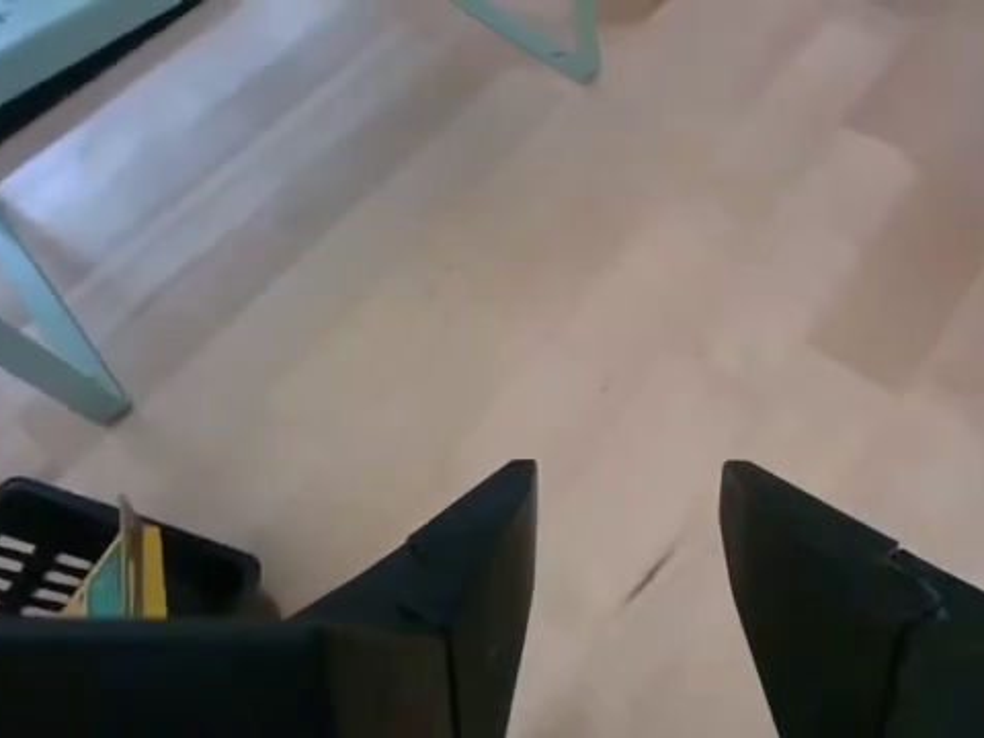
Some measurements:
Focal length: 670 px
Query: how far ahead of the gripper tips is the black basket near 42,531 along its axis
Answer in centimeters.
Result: Approx. 11.4 cm
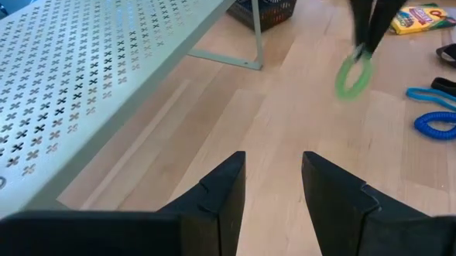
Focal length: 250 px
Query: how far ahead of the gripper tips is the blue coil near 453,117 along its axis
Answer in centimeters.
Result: Approx. 19.5 cm
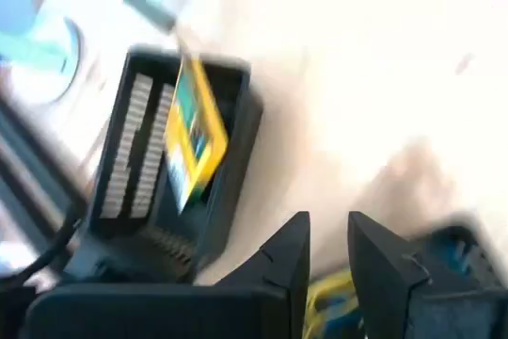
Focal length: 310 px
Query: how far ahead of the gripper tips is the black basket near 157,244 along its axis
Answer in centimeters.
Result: Approx. 11.7 cm
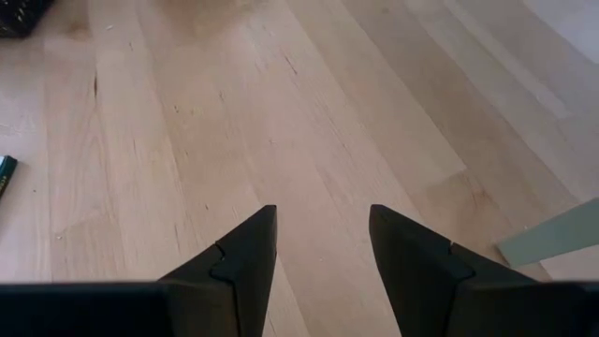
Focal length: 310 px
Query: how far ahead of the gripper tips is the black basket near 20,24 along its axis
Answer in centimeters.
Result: Approx. 22.5 cm
